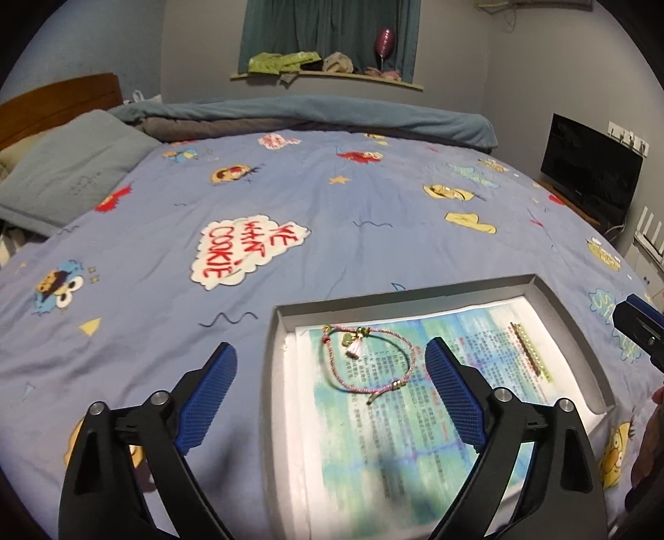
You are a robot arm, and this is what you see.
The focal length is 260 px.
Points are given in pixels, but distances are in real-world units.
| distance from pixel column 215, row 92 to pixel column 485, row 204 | 2.135 m |
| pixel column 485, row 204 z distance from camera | 0.470 m |
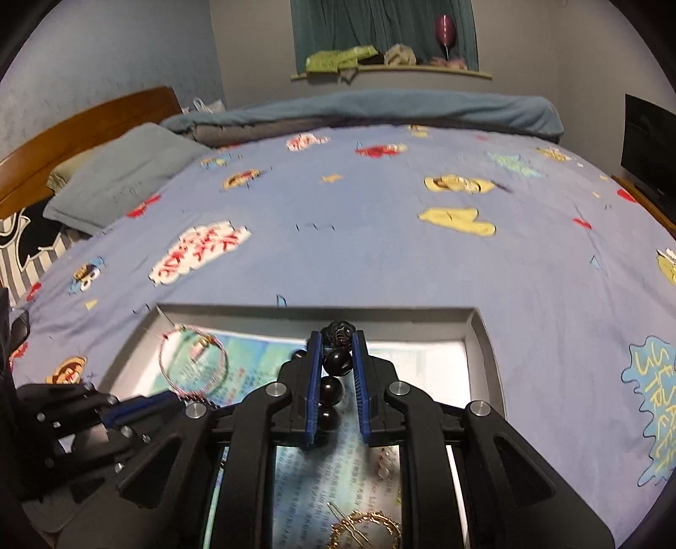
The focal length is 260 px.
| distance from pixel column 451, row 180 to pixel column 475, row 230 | 0.169 m |
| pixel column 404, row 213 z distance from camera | 0.327 m |
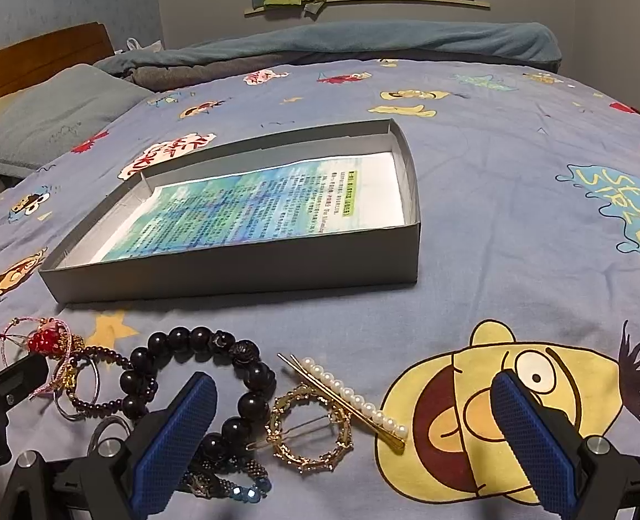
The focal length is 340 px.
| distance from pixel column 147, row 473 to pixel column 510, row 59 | 1.323 m |
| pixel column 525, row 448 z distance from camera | 0.070 m |
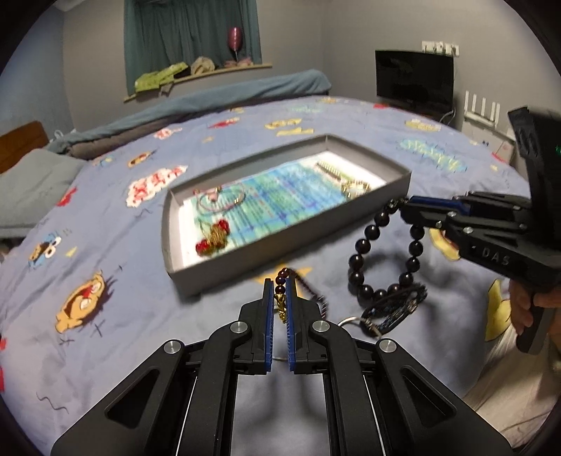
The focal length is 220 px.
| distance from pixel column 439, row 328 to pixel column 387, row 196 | 0.156 m |
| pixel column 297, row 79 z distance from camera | 1.093 m |
